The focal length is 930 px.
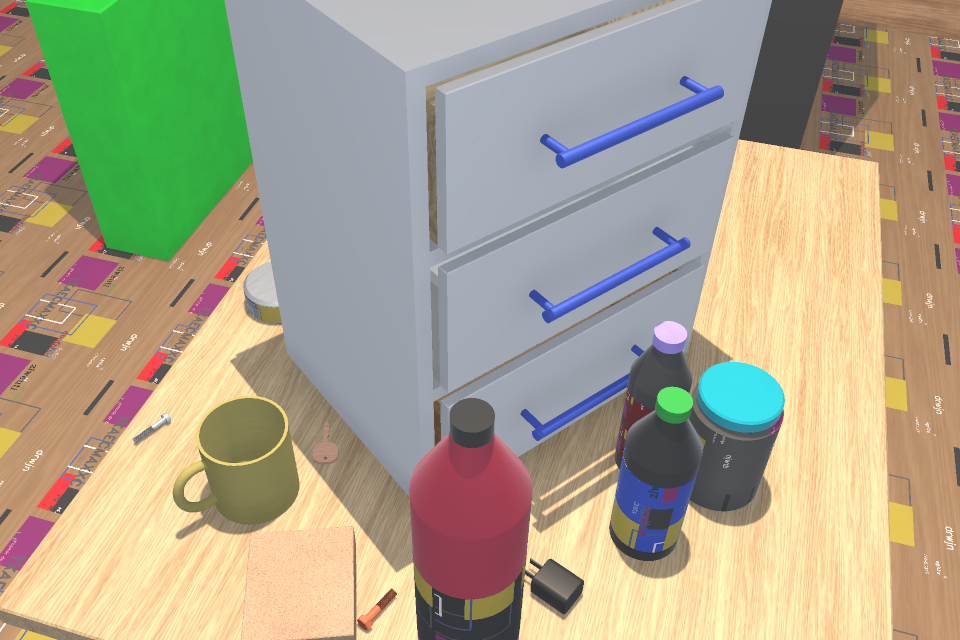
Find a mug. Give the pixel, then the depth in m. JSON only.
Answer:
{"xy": [241, 442], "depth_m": 0.950}

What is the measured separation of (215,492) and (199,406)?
0.509 ft

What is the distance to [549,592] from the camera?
33.10 inches

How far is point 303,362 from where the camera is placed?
1045 mm

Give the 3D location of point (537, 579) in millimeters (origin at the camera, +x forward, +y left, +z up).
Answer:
(848, -52, -236)

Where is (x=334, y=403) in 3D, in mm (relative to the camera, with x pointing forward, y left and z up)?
(1015, 158, -91)

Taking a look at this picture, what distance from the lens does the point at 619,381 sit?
937 mm

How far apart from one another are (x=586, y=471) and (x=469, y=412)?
38.5 centimetres

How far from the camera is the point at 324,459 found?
97.3cm

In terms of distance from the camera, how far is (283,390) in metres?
1.04

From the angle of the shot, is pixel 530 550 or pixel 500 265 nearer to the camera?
pixel 500 265

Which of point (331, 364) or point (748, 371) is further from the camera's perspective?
point (331, 364)

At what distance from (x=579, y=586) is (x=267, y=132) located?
497 mm

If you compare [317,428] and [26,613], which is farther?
[317,428]

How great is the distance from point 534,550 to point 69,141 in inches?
84.67

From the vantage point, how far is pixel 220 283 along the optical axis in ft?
7.02

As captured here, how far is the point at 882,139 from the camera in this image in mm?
2632

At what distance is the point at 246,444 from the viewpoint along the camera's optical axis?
0.95m
